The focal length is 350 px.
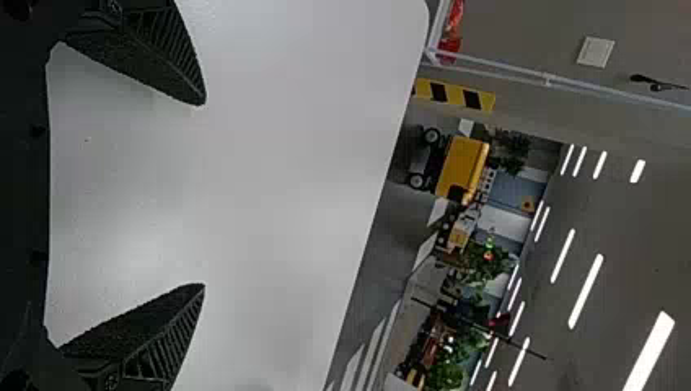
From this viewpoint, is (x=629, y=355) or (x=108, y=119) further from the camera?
(x=629, y=355)

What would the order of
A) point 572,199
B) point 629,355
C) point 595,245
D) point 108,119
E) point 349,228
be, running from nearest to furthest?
point 108,119 < point 349,228 < point 629,355 < point 595,245 < point 572,199

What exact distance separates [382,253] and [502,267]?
6.292 metres

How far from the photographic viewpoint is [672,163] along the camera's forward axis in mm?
1996

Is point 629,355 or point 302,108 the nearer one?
point 302,108

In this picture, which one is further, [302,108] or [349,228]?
[349,228]

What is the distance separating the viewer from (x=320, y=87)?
0.989 feet

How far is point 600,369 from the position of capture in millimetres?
4076

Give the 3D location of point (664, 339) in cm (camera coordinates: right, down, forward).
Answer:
(282.1, 129.2, 310.3)

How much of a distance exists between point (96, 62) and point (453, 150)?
4.013 metres

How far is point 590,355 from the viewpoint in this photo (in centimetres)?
444.9

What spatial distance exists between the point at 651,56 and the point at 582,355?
14.937 feet

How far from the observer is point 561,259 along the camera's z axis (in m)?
7.462

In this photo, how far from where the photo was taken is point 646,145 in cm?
169.0

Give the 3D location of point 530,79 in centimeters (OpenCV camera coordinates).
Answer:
(94.9, -59.2, 180.1)

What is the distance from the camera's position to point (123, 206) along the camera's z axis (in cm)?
17.5

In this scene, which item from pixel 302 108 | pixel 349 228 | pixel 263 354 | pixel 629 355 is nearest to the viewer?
pixel 302 108

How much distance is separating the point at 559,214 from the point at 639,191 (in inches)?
183.03

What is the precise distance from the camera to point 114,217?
0.173 meters

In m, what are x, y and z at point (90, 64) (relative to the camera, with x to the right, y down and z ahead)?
(-0.104, -0.053, 0.142)

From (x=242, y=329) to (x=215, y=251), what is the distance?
105 millimetres

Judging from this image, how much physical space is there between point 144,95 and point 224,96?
5.0 cm

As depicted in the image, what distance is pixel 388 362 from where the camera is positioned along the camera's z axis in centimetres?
713.8
